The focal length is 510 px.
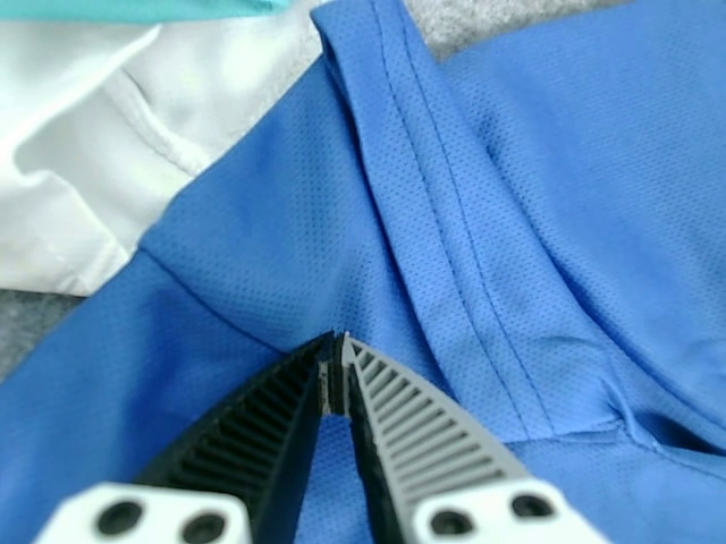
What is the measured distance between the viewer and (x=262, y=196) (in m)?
0.116

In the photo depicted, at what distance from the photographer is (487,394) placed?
12.3 cm

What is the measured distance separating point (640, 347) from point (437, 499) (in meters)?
0.086

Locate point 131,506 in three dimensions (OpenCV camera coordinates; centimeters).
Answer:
(-3.1, 3.4, 7.3)

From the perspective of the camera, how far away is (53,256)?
4.52 inches

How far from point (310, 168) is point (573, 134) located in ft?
0.218

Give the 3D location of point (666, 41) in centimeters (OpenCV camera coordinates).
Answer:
(7.6, -5.5, 12.5)

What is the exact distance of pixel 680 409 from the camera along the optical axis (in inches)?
5.45

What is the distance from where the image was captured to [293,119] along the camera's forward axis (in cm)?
11.6

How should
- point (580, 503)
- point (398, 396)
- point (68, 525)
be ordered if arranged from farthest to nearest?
point (580, 503) > point (398, 396) > point (68, 525)

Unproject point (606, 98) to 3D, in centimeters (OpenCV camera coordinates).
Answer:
(6.2, -4.2, 12.8)

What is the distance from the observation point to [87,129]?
0.114 m

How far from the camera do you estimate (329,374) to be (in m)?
0.116

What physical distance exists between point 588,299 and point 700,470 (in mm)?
59

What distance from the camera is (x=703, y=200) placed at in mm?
132

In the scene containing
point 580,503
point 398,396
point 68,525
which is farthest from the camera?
point 580,503

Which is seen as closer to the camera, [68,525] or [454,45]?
[68,525]

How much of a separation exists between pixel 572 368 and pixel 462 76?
2.95 inches

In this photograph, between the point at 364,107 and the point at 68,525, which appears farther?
the point at 364,107

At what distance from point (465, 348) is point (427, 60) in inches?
2.62

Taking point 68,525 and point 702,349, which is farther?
point 702,349

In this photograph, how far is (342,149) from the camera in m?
0.116

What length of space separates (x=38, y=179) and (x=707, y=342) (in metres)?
0.170
